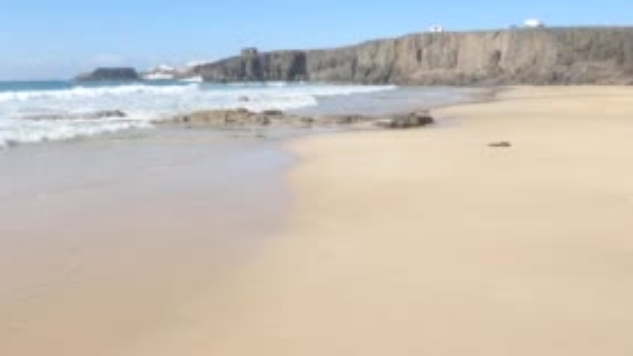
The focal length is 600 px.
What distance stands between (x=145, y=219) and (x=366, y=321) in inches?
142

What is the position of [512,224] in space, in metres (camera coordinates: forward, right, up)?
(6.73, 2.01, -0.49)

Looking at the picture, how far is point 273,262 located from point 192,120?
17132 mm

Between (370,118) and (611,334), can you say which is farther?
(370,118)

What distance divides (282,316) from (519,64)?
77089 millimetres

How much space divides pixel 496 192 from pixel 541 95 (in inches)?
1357

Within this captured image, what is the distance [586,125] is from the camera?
18.8 meters

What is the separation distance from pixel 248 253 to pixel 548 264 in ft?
8.32

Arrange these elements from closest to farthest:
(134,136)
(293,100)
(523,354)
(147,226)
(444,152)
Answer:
(523,354)
(147,226)
(444,152)
(134,136)
(293,100)

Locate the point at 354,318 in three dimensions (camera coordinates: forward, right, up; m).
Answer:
(4.08, 0.23, -0.94)

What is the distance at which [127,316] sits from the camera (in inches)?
159

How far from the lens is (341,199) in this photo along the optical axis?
26.5 feet

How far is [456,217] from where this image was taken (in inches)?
277

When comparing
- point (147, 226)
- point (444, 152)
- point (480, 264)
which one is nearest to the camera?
point (480, 264)

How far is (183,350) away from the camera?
11.7 ft

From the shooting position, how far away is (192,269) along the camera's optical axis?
5076mm

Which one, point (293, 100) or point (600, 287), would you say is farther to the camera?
point (293, 100)

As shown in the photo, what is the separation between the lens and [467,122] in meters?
20.9

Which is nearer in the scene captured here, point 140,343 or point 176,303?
point 140,343

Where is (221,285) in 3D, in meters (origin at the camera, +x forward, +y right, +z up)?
(4.71, -0.77, -0.85)

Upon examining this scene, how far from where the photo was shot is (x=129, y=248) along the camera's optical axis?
220 inches

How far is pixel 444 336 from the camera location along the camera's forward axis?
3.82m

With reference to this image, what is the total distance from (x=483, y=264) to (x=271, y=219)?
252 centimetres
